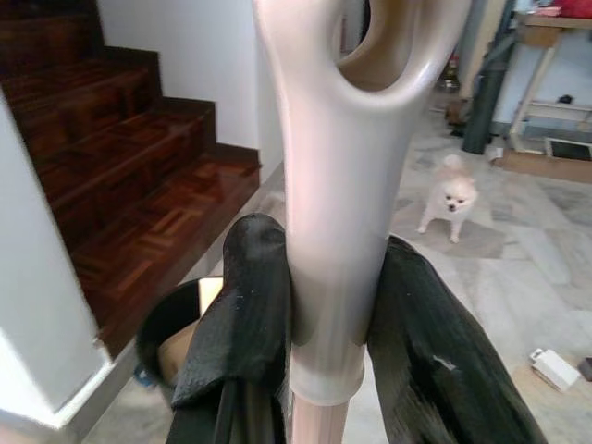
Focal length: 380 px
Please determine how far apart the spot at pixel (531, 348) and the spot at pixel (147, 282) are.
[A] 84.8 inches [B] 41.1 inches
[B]

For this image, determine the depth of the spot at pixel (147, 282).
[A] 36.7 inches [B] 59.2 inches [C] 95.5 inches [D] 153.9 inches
[A]

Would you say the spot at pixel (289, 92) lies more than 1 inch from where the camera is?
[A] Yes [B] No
[A]

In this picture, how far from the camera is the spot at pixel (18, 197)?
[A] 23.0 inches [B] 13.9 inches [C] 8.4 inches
[A]

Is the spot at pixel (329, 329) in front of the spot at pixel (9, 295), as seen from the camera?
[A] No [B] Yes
[B]

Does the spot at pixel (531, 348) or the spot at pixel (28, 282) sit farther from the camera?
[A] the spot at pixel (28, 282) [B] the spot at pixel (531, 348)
[B]

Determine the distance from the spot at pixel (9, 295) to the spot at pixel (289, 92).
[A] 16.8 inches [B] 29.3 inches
[B]

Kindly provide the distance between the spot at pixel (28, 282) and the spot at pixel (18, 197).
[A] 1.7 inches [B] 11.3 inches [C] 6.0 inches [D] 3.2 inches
[C]

